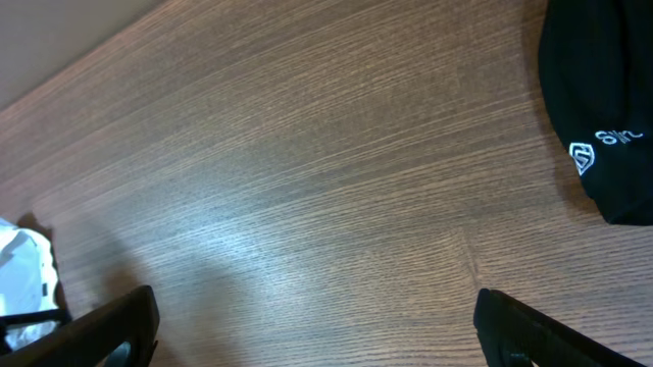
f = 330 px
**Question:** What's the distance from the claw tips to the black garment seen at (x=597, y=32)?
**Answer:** 0.209 meters

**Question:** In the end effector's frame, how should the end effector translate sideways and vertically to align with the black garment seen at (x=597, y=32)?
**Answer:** 0.149 meters right and 0.071 meters up

